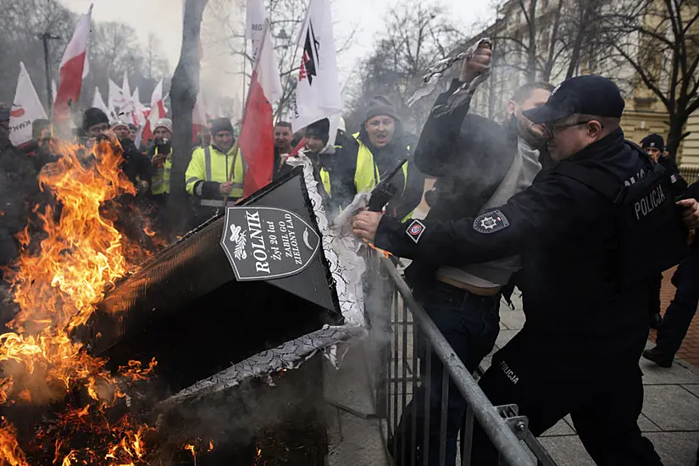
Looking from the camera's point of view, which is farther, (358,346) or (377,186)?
(358,346)

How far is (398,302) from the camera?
9.82ft

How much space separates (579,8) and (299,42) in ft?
39.7

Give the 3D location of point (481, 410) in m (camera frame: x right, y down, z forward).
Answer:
(0.39, 0.52, 1.40)

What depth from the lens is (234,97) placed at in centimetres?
721

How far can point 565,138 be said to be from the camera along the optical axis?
206cm

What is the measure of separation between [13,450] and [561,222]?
245 cm

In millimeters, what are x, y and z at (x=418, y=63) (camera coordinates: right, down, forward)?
(3469, -8482, 23703)

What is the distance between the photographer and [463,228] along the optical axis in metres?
1.94

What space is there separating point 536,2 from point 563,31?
125 centimetres

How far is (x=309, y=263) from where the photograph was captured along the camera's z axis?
1.84 metres

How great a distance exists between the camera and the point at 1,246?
487 cm

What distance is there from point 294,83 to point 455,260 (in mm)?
14757

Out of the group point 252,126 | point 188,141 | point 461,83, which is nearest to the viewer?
point 461,83

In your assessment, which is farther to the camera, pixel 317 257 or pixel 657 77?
pixel 657 77

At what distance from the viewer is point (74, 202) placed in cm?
294

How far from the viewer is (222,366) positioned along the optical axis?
1.84m

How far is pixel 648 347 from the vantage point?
4434 millimetres

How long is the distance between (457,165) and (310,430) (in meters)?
1.88

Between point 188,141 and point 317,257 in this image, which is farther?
point 188,141

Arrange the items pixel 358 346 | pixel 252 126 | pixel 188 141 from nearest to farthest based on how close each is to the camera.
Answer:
pixel 358 346, pixel 252 126, pixel 188 141

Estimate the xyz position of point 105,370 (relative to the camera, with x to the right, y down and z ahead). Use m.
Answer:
(-0.99, 0.56, 1.93)

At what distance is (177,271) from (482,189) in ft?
4.90
